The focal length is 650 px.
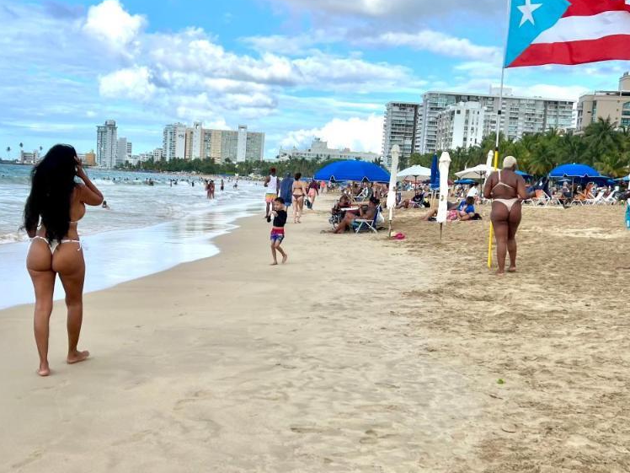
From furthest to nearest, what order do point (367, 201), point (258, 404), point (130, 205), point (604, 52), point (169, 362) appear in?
point (130, 205) → point (367, 201) → point (604, 52) → point (169, 362) → point (258, 404)

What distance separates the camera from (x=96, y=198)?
15.4ft

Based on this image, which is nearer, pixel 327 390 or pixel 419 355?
pixel 327 390

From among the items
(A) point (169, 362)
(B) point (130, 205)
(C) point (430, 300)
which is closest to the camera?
(A) point (169, 362)

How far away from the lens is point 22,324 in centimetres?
613

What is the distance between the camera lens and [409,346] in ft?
18.3

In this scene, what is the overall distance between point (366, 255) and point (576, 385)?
8.61 meters

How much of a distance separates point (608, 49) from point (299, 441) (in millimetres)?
8766

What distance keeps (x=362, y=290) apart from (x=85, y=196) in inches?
182

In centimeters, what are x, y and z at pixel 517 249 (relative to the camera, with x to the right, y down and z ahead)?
(407, 27, 1340)

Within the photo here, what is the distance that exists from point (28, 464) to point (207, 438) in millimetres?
906

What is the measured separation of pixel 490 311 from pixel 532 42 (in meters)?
4.78

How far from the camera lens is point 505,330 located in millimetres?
6272

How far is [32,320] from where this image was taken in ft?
21.1

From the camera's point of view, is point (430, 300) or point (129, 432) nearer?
point (129, 432)

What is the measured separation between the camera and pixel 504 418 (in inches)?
153

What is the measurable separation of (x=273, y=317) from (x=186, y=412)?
290 cm

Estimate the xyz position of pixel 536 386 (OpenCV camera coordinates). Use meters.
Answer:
(1.52, 1.03, 4.53)

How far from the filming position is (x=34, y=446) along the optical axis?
3.24 m

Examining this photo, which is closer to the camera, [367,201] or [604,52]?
[604,52]

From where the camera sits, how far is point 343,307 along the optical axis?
729 cm

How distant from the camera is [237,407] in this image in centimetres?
391

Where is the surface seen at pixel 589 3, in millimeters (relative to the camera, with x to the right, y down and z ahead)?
(4026, -3408, 9974)
